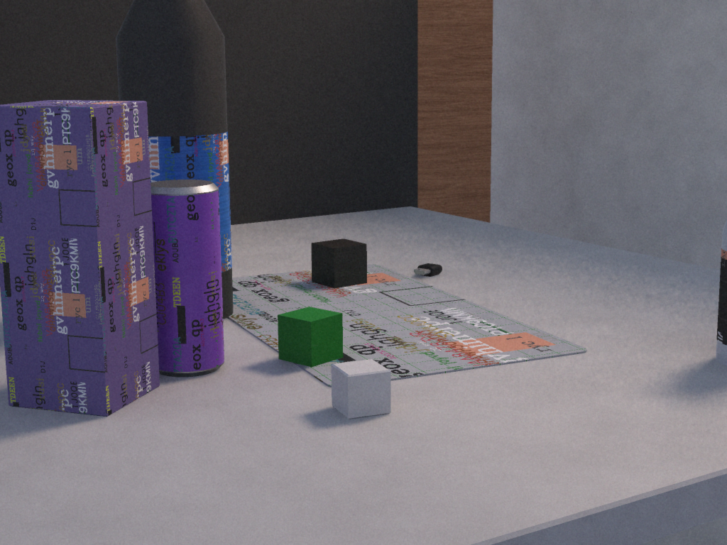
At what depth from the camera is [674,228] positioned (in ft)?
4.69

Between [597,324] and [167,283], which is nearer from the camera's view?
[167,283]

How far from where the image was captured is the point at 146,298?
2.555 ft

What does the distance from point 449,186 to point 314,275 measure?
7.693 ft

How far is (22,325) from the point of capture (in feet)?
2.45

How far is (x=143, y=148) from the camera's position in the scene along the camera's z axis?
0.76 metres

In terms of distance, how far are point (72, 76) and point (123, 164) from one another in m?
0.64

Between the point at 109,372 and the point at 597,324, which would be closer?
the point at 109,372

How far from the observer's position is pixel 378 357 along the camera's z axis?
86.6 centimetres

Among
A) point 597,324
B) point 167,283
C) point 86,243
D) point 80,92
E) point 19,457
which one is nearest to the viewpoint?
point 19,457

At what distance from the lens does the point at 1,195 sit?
73.4cm

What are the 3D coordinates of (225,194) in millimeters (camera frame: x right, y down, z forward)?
(-115, -65, 974)

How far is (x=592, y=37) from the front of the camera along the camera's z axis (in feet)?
4.95

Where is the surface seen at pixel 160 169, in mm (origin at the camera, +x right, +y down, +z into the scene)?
(-163, -82, 939)

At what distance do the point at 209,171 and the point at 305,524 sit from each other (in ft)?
1.44

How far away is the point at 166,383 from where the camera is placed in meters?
0.81

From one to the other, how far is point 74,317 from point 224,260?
0.847 feet
